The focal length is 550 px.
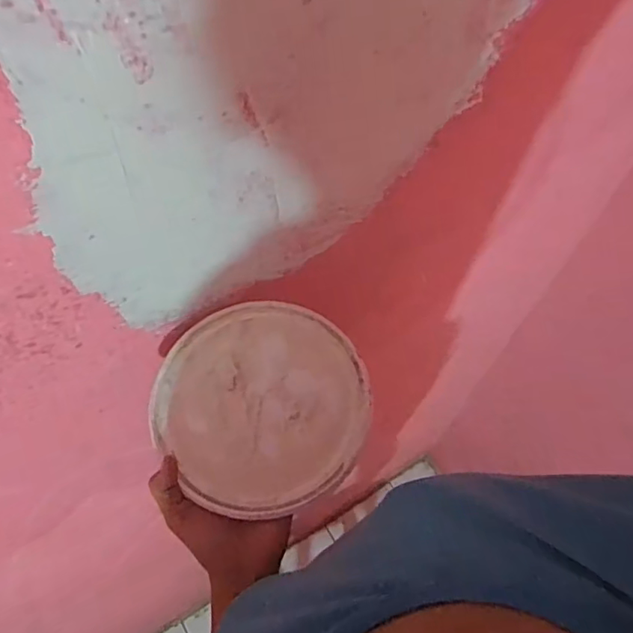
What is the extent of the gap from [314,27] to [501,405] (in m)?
1.434

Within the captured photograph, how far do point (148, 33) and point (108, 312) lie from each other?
224mm

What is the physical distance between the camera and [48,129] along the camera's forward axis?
288 millimetres

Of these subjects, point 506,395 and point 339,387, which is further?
point 506,395

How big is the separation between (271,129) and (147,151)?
0.086 metres

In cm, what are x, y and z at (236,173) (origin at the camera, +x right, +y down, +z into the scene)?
(-5.6, -10.1, 39.0)

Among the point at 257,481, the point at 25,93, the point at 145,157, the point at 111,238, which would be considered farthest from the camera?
the point at 257,481

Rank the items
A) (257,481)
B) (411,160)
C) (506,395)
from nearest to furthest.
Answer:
(257,481), (411,160), (506,395)

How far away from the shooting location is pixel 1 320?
0.376 meters

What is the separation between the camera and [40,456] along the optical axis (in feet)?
1.875

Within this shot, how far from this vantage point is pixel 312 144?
40.5 cm

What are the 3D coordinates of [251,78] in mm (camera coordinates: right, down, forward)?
(-39, -144, 335)

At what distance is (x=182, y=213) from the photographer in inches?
15.56

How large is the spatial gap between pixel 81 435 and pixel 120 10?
0.438 m

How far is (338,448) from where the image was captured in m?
0.443

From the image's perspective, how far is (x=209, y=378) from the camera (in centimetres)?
47.3

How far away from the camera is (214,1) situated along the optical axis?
28.4 cm

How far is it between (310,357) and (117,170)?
223mm

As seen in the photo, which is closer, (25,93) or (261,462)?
(25,93)

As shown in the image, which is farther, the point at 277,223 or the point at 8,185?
the point at 277,223

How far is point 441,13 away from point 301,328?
26.4cm

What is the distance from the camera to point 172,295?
0.463 m

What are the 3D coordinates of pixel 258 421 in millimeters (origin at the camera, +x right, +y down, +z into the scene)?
(-48, 86, 455)
